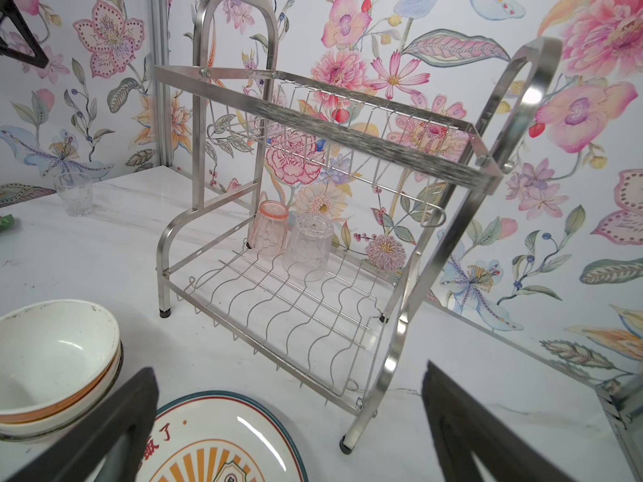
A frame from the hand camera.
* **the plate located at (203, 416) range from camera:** 30cm
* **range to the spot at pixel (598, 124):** 45cm
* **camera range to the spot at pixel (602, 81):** 43cm
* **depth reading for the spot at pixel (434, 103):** 52cm
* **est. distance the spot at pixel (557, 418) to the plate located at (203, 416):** 53cm
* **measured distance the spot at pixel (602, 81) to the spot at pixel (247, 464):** 66cm
